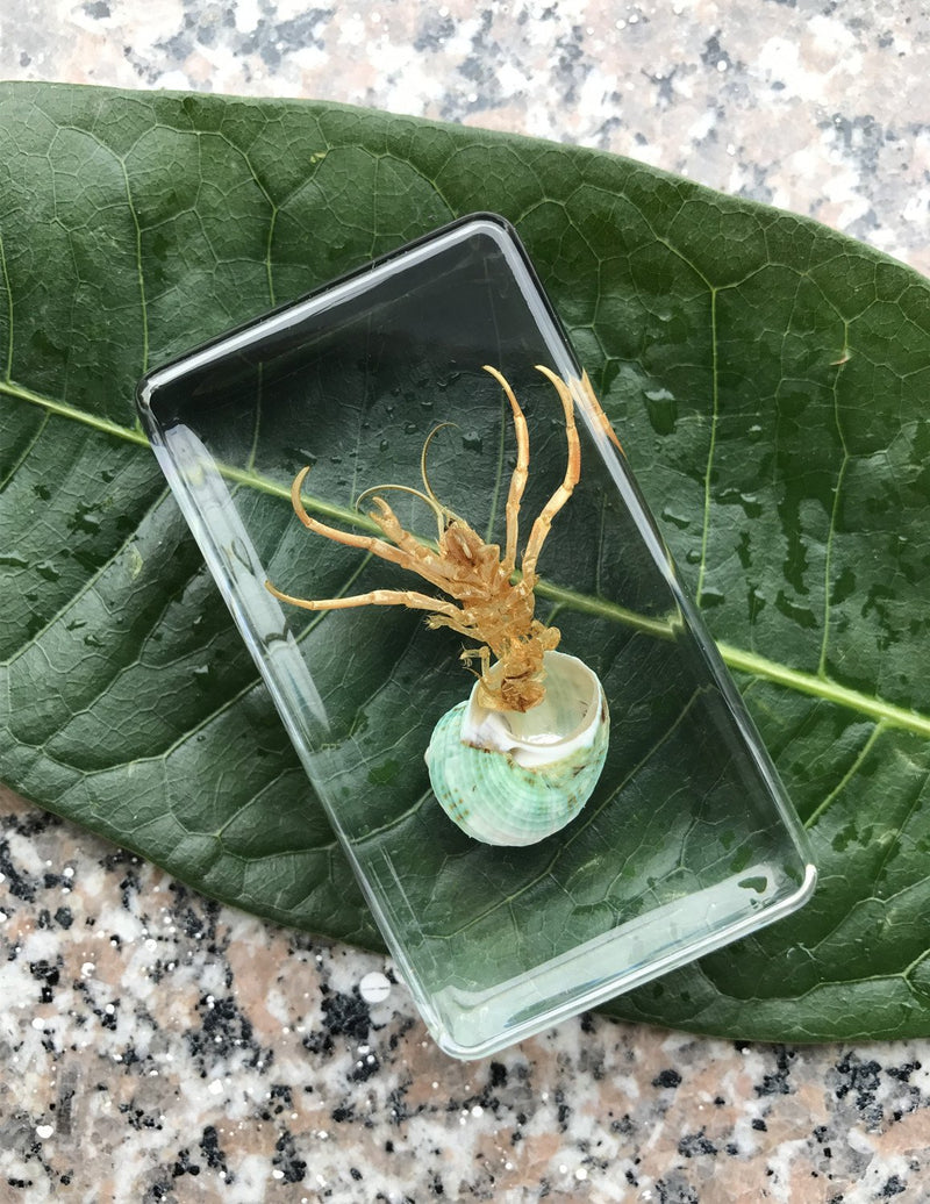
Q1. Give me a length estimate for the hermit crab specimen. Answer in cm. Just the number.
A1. 4.1

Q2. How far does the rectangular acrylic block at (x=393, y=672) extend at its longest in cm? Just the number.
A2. 7.4

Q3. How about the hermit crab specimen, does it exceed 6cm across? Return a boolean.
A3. False

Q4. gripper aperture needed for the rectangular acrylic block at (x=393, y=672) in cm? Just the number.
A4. 4.0

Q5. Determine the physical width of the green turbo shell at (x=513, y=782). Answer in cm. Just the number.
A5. 1.9

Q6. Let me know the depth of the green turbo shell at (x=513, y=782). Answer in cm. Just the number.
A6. 17.9

